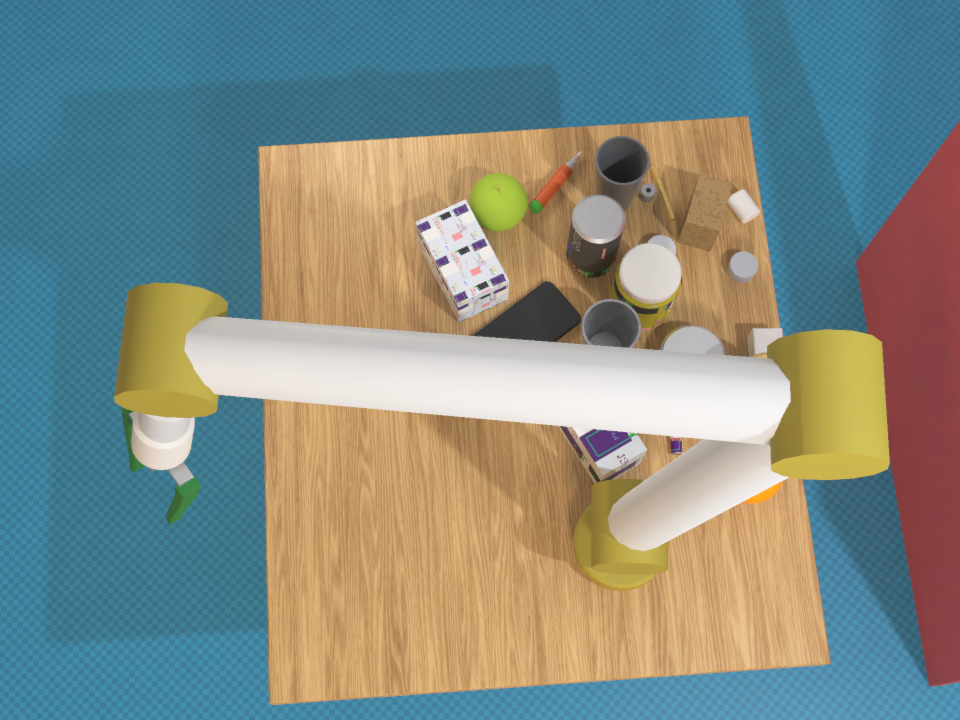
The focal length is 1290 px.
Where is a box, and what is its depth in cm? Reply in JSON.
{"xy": [462, 260], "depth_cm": 162.0}
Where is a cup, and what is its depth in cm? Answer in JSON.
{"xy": [620, 168], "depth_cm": 169.1}
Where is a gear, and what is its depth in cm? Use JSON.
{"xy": [647, 193], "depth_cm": 170.7}
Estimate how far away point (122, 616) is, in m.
2.150
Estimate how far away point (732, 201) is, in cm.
170.3
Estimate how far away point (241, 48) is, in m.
2.485
